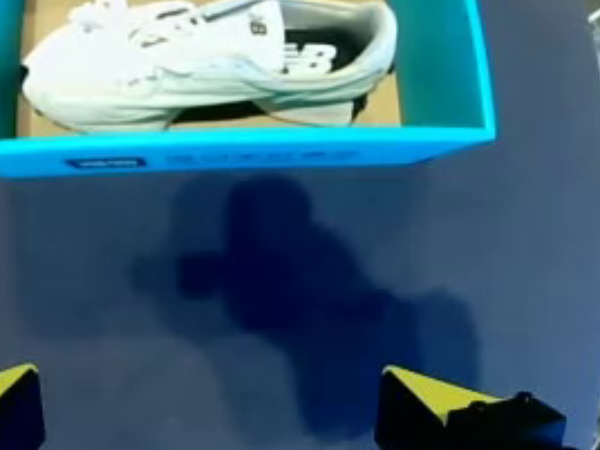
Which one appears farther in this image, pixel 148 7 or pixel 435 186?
pixel 435 186

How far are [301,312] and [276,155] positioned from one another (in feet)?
0.505

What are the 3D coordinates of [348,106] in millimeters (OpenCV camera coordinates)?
(44, -102, 400)

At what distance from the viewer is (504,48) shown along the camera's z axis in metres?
0.469

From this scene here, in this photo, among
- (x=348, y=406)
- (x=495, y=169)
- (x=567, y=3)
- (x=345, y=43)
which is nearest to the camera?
(x=345, y=43)

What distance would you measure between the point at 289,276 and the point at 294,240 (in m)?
0.032

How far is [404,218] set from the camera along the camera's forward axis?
438 millimetres

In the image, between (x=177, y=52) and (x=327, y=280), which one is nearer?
(x=177, y=52)

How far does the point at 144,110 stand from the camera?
32.4 cm

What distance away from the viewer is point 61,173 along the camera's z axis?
35.6 cm

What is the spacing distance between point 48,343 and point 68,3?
1.036ft

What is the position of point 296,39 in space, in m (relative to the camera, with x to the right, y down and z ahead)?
(0.001, -0.151, 0.365)

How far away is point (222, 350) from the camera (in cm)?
40.1

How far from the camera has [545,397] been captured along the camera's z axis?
485mm

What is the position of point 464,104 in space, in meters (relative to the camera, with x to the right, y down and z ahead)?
(0.125, -0.087, 0.329)

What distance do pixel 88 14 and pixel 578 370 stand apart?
638 mm

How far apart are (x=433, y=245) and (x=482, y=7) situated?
0.270m

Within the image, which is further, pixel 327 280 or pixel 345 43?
pixel 327 280

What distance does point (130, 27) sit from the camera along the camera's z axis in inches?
11.44

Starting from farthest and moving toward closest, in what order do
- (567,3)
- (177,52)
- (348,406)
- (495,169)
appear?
(567,3) → (495,169) → (348,406) → (177,52)

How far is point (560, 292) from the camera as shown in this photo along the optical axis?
485mm

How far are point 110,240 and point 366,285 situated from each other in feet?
0.758

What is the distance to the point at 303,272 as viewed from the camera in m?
0.416
